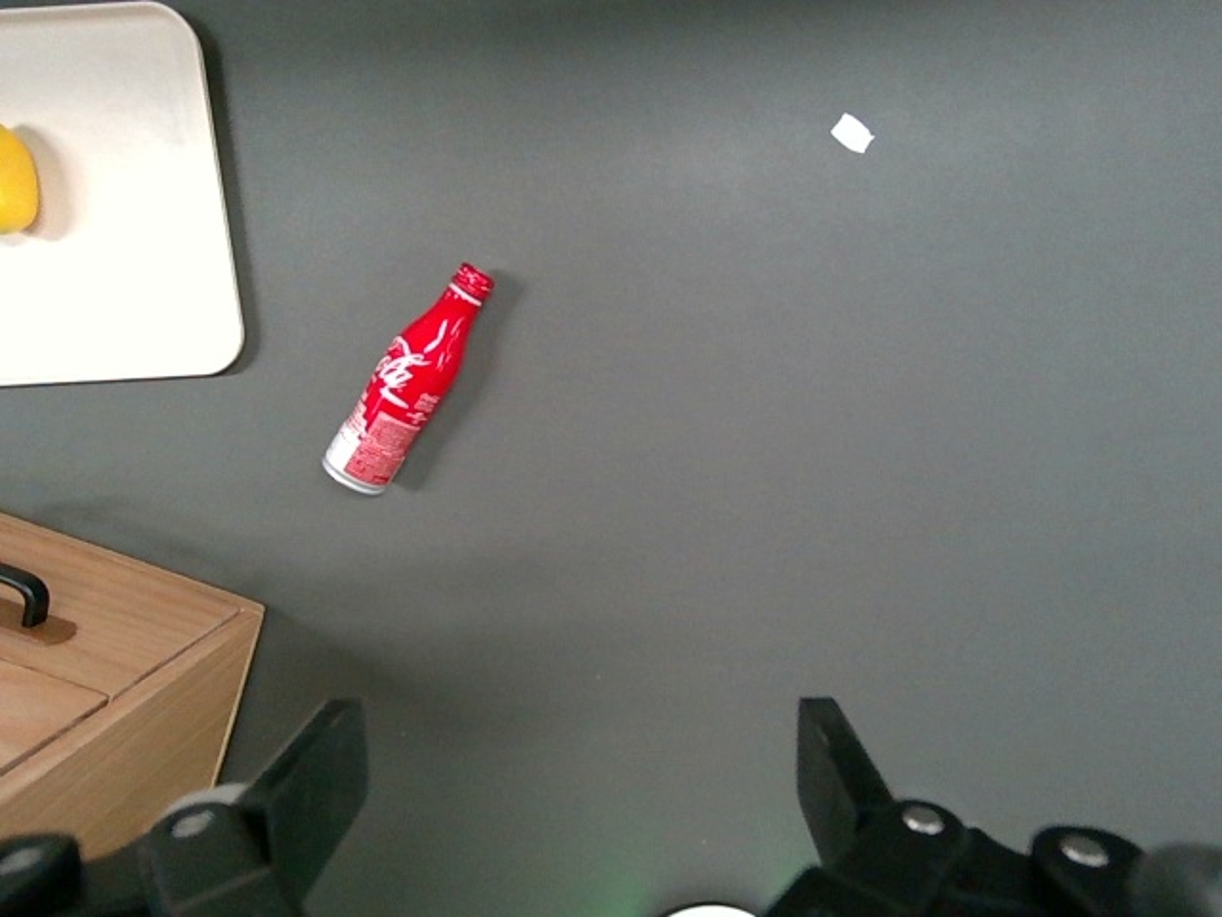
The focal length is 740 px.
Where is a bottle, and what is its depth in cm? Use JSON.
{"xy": [413, 377], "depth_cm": 52.9}
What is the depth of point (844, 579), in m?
0.603
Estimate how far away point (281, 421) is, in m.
0.585
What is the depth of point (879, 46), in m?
0.531
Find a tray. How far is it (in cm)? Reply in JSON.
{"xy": [117, 285], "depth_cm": 56.5}
